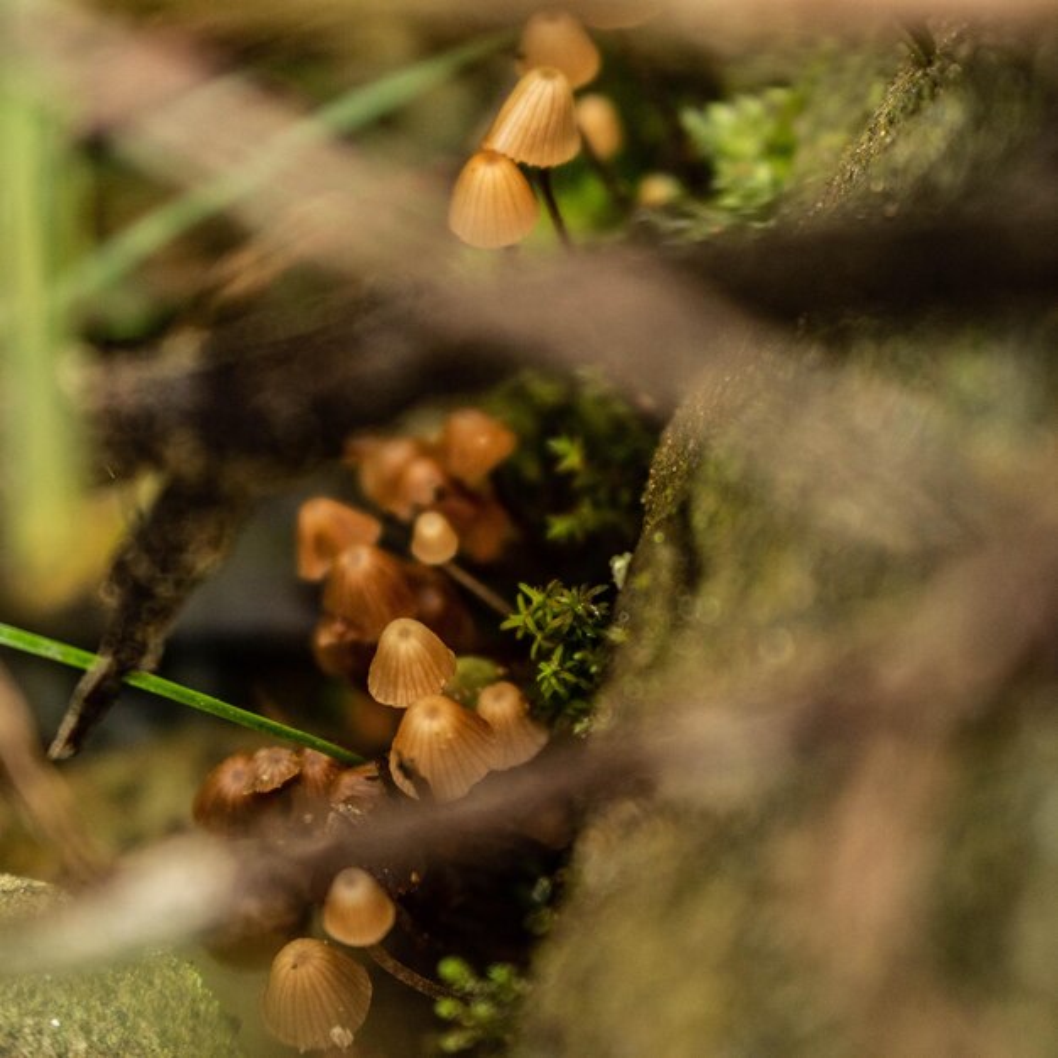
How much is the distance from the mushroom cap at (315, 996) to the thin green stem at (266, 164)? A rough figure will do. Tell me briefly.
Just about 10 cm.
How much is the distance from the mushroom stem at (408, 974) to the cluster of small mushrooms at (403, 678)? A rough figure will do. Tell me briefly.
Just about 3 cm.
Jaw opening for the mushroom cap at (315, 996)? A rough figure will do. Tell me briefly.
I'd say 1 cm.
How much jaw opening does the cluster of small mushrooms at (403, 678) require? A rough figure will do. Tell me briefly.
Maybe 3 cm.
